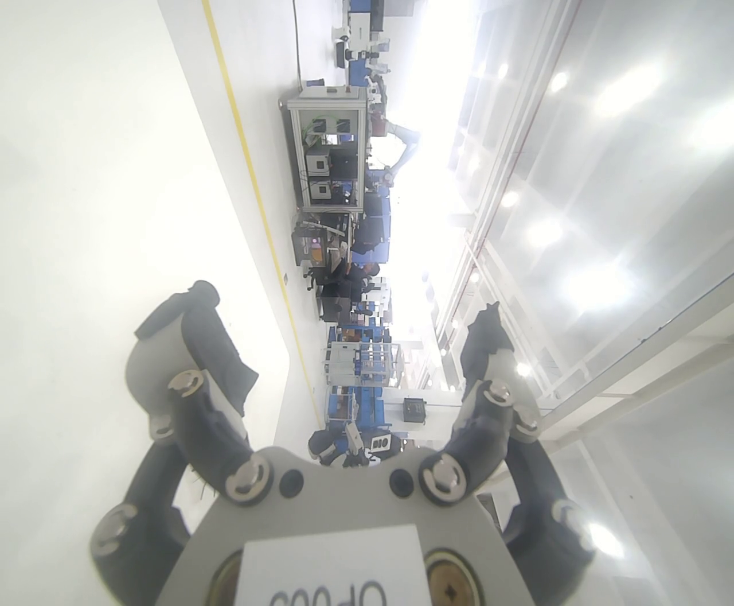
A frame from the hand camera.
depth from camera for pixel (82,15)
Answer: roughly 0.24m
depth from camera for pixel (250,142)
Answer: roughly 2.06m
depth from camera for pixel (193,169)
Answer: roughly 0.40m
depth from camera for pixel (565,451)
Answer: roughly 4.73m
depth from camera for pixel (141,431)
Answer: roughly 0.32m
depth from camera for pixel (471,259)
Answer: roughly 6.45m
How far does the camera sit from pixel (491,212)?
Answer: roughly 5.65m
What's the as-the-crow-flies distance from pixel (82,15) to pixel (491,212)?
Answer: roughly 6.56m
